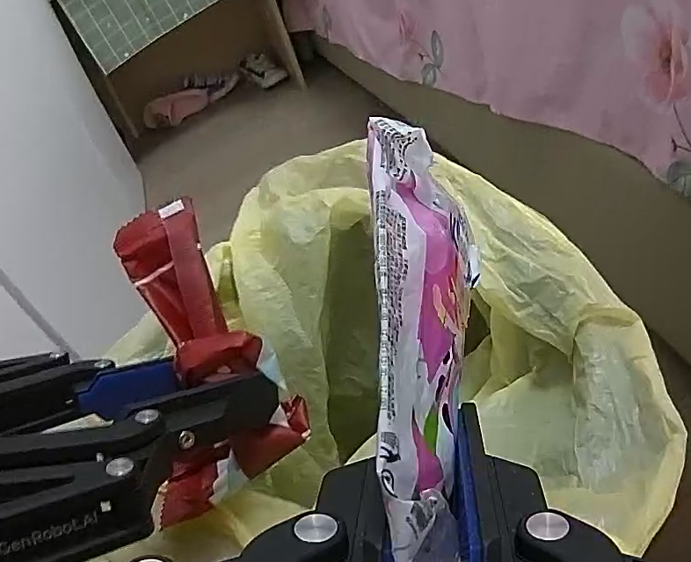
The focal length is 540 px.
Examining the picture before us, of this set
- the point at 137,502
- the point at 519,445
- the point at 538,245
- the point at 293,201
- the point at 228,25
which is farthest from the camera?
the point at 228,25

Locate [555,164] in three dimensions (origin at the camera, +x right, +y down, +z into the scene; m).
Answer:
(0.281, -0.161, 0.688)

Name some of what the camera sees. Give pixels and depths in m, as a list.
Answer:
- pink Kleenex tissue pack (417,295): 0.095 m

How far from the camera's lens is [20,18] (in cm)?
86.6

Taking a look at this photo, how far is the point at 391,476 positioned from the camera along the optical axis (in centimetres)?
8.7

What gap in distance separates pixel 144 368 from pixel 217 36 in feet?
5.657

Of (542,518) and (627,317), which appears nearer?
(542,518)

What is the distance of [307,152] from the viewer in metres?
1.321

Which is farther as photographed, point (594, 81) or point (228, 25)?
point (228, 25)

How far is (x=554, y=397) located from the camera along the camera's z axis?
0.191 metres

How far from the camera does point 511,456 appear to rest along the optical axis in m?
0.177

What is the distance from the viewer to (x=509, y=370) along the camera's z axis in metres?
0.220

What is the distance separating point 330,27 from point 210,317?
4.294 ft

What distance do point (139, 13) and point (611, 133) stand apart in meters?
1.247

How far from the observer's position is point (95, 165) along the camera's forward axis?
1.084 meters

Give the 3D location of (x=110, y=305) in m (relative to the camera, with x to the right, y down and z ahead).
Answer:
(-0.385, 0.038, 0.827)

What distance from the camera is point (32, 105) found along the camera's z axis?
0.802 m

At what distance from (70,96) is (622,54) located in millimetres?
1122
